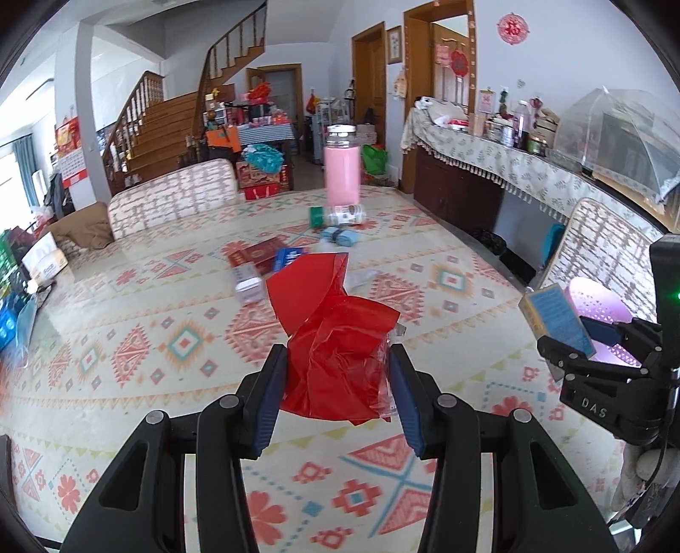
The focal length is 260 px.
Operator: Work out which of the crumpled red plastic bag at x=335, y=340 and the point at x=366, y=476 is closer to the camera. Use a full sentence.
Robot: Between the crumpled red plastic bag at x=335, y=340 and the point at x=366, y=476, the one that comes first in depth is the crumpled red plastic bag at x=335, y=340.
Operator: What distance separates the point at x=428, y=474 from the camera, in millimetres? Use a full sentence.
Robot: The depth of the point at x=428, y=474 is 162mm.
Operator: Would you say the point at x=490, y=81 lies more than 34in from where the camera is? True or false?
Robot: True
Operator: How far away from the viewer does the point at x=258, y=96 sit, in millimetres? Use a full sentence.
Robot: The distance between the lens and the point at x=258, y=96 is 2378mm.
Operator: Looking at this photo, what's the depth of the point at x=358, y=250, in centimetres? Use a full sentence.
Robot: Relative to the camera, the point at x=358, y=250 sits at a depth of 42.4cm.
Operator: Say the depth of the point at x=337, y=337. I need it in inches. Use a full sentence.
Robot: The estimated depth of the point at x=337, y=337 from the camera is 4.5in.
